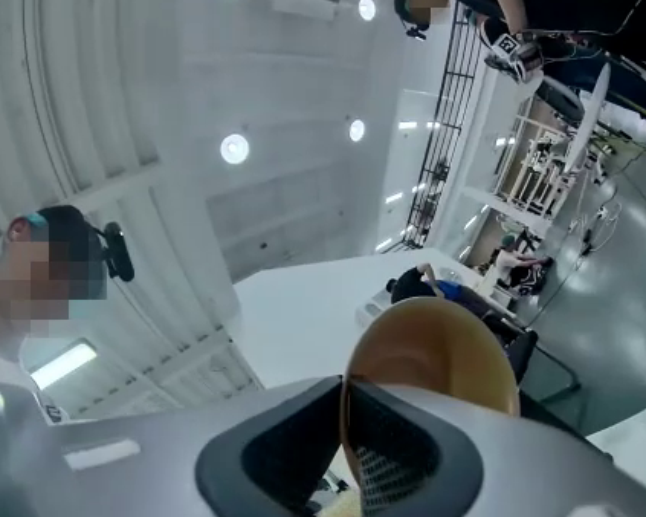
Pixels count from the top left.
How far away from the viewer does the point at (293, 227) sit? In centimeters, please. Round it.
about 709cm

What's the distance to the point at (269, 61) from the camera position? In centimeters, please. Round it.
about 411cm

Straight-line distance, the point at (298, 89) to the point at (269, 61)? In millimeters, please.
about 972mm

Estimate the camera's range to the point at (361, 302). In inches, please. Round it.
about 140in

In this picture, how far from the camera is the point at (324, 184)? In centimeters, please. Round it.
about 701cm

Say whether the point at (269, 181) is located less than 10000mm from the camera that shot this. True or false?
true

